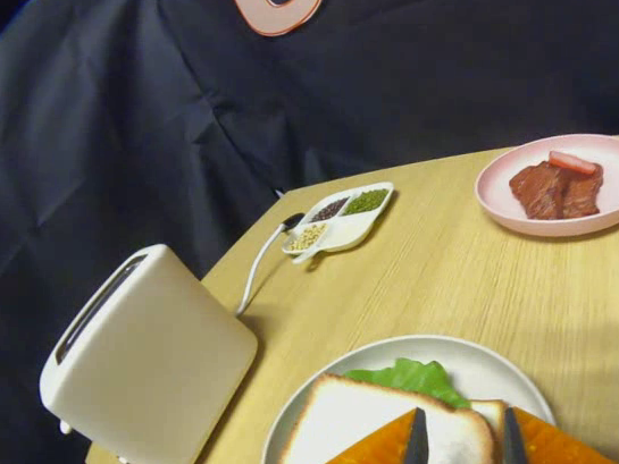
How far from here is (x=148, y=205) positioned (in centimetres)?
99.3

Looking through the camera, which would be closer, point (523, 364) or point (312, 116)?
point (523, 364)

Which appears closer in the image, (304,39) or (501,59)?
(501,59)

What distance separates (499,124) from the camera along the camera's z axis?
0.58 metres

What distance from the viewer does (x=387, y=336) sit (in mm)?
314

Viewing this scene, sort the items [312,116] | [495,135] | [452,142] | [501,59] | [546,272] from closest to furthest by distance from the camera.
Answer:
[546,272] < [501,59] < [495,135] < [452,142] < [312,116]

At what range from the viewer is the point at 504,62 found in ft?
1.63

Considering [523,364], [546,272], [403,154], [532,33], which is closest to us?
[523,364]

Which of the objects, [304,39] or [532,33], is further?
[304,39]

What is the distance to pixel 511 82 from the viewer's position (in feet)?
1.68

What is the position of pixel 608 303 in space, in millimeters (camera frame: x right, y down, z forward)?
(212, 59, 201)

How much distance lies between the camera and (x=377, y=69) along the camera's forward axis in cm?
67.7

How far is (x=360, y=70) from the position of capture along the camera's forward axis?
70.6cm

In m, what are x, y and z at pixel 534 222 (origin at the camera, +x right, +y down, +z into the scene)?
(0.200, -0.013, 0.292)

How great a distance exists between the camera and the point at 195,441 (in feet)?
0.97

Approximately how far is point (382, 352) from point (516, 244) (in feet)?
0.59

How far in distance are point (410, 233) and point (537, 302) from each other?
0.707 ft

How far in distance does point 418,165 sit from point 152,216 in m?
0.75

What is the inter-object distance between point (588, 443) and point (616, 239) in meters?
0.21

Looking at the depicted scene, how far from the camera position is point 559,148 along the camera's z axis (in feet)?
1.30

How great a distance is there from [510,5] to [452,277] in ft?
1.63

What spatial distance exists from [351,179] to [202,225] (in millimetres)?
541

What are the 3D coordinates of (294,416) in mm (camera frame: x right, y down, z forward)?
(-24, 158, 258)
